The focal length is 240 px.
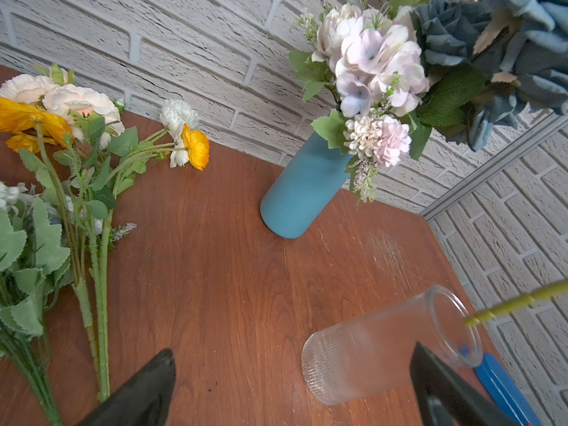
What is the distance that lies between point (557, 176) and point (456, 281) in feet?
1.137

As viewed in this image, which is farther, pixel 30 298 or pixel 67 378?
pixel 67 378

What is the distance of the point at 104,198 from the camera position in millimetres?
293

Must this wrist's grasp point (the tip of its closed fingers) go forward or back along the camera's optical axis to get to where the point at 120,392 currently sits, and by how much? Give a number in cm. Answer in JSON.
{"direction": "back", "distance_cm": 2.1}

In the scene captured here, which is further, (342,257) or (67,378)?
(342,257)

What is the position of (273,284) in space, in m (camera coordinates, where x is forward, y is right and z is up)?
(0.376, -0.015, -0.107)

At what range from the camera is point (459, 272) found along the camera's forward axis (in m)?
0.732

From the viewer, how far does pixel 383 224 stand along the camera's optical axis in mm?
651

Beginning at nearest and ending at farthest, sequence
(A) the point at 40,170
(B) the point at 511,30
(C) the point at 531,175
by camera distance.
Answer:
(B) the point at 511,30, (A) the point at 40,170, (C) the point at 531,175

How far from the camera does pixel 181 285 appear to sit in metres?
0.311

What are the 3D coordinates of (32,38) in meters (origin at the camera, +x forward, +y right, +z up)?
(0.376, -0.365, 0.238)

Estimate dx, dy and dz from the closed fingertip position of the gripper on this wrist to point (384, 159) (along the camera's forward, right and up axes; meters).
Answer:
(0.132, 0.092, 0.101)

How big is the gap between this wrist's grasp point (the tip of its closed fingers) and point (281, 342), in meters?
0.264

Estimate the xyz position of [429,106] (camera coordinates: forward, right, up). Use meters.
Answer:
(0.245, 0.151, 0.103)

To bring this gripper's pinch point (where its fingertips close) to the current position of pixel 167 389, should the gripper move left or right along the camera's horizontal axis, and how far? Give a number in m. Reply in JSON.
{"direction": "left", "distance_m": 0.045}

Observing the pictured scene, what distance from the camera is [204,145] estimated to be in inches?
16.11

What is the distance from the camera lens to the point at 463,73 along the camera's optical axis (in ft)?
0.694

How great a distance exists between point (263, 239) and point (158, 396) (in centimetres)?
33.9

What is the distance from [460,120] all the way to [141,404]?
1.086 feet

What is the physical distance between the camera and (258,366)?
0.977 ft

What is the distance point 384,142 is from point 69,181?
1.112 ft

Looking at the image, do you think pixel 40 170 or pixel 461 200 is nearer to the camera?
pixel 40 170

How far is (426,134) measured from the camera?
0.281 meters

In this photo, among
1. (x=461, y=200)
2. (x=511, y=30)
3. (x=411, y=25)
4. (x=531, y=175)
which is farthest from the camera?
(x=461, y=200)

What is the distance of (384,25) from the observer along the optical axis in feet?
0.775

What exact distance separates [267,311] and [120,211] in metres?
0.237

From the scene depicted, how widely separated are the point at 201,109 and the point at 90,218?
0.294 meters
